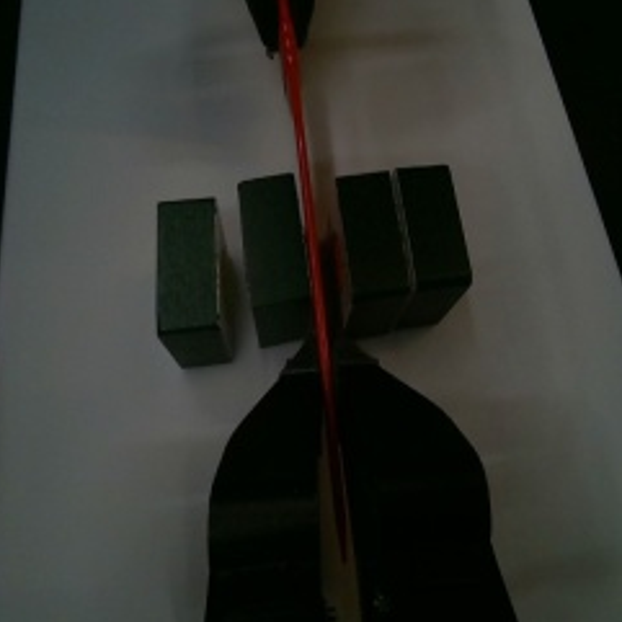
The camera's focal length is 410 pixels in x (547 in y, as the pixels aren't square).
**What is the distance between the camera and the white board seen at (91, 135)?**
~17.5 centimeters.

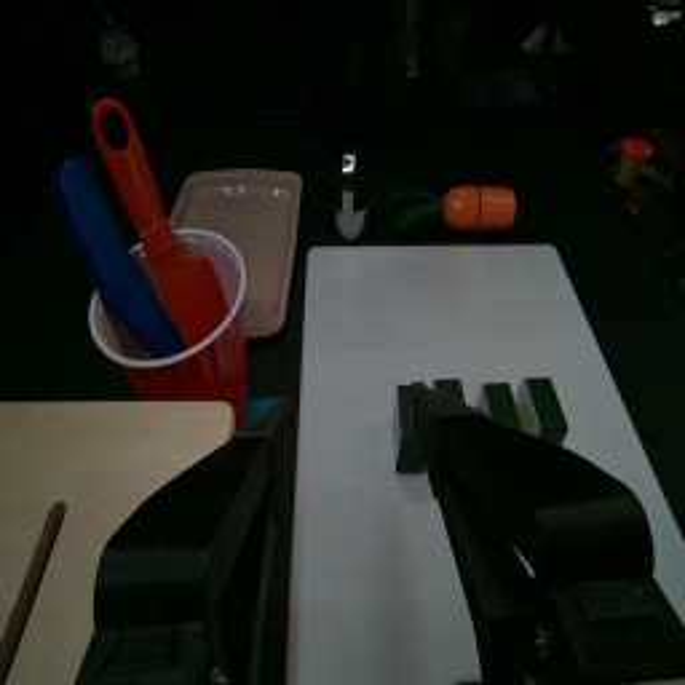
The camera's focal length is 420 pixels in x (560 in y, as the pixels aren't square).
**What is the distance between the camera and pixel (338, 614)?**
~26.4 centimeters.

